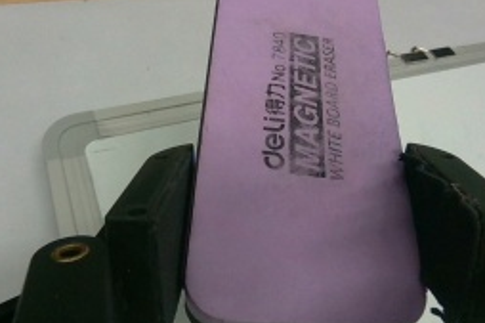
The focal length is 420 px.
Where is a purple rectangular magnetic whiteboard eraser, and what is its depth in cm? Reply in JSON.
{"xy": [302, 262], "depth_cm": 8.6}
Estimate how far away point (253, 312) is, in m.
0.080
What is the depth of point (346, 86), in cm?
11.4
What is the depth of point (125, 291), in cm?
7.4
